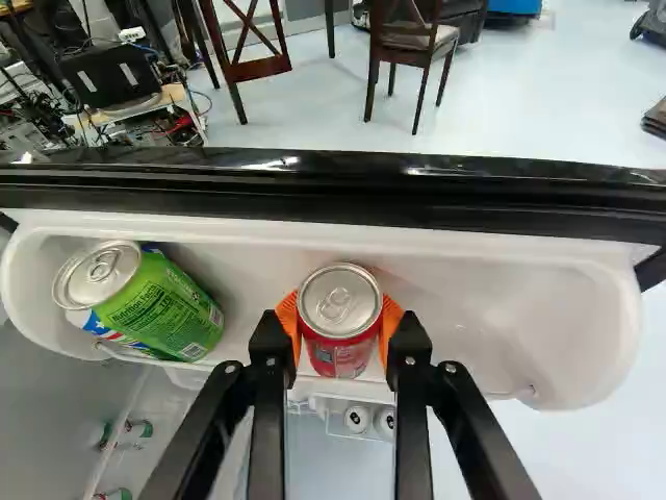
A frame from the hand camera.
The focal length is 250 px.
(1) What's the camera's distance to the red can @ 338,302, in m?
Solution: ~0.143m.
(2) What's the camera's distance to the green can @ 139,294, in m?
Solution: ~0.167m.
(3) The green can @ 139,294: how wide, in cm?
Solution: ~6.1cm.
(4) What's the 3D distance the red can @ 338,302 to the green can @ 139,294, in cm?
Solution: ~13.8cm.
